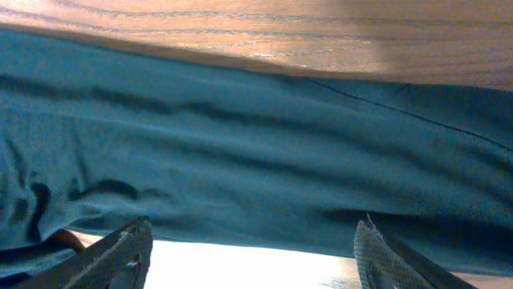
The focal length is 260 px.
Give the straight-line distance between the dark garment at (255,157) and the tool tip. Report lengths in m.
~0.099m
